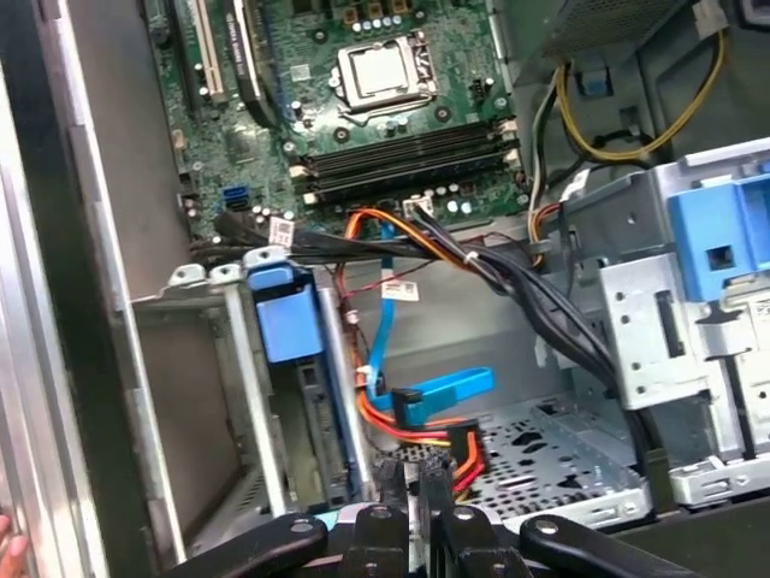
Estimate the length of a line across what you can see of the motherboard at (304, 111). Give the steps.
Actual span ≈ 24.6 cm
Endpoints: (168, 121), (509, 97)
Span in pixels = √((509 - 168)² + (121 - 97)²) = 342 px
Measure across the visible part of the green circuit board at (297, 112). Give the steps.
Actual span ≈ 24.5 cm
Endpoints: (169, 120), (510, 101)
Span in pixels = √((510 - 169)² + (120 - 101)²) = 342 px
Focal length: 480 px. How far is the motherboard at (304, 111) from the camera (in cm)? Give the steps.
Distance = focal length × actual span / span in pixels = 480 × 24.6 / 342 = 34.5 cm
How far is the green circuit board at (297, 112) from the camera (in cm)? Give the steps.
Distance = focal length × actual span / span in pixels = 480 × 24.5 / 342 = 34.4 cm
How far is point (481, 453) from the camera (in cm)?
20.5
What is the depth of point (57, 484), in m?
0.353
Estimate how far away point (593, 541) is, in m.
0.101
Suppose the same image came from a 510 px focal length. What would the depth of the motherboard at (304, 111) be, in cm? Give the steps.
Distance = focal length × actual span / span in pixels = 510 × 24.6 / 342 = 36.7 cm
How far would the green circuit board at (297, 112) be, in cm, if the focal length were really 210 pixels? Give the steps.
Distance = focal length × actual span / span in pixels = 210 × 24.5 / 342 = 15.0 cm
